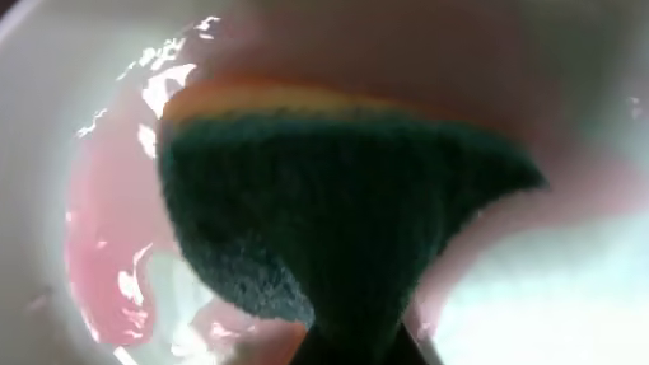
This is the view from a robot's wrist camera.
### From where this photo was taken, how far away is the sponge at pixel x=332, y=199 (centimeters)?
7.6 centimeters.

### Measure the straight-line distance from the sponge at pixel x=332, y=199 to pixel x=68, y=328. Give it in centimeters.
8.3 centimeters.

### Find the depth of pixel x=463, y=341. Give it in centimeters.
10.3 centimeters.

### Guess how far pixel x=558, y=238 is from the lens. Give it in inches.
3.4 inches.

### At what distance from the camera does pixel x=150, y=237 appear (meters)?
0.097 meters.

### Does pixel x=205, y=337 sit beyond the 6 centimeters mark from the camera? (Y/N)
Y.

